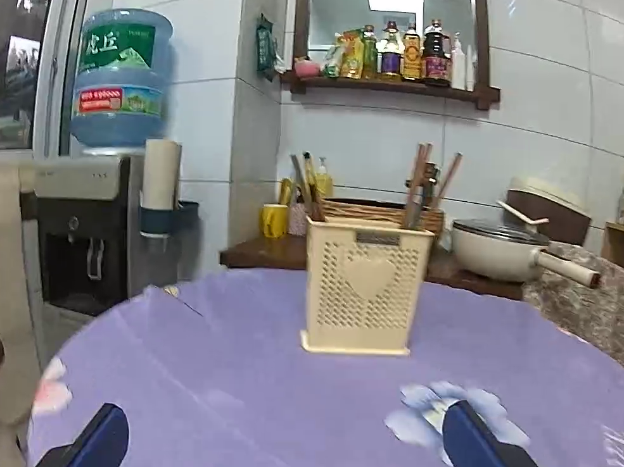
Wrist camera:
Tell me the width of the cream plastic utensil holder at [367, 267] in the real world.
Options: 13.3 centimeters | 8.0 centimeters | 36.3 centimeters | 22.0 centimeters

13.3 centimeters

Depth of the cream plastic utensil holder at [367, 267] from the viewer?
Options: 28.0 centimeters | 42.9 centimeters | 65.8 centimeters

42.9 centimeters

